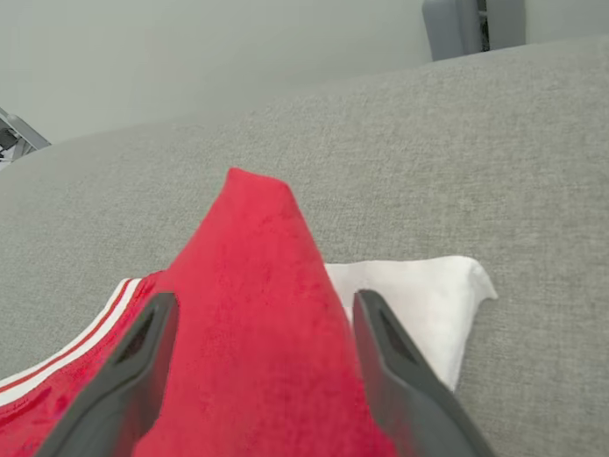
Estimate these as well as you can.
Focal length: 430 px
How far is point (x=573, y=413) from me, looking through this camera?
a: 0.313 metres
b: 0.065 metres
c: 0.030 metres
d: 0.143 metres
d
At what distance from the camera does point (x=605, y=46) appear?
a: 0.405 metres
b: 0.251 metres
b
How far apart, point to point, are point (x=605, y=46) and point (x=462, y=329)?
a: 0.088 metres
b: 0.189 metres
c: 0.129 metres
b
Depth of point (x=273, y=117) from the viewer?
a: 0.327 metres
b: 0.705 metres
a
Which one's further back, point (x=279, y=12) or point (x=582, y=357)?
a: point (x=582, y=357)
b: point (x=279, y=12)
b
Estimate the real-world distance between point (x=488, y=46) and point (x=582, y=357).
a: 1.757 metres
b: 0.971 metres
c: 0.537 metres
c
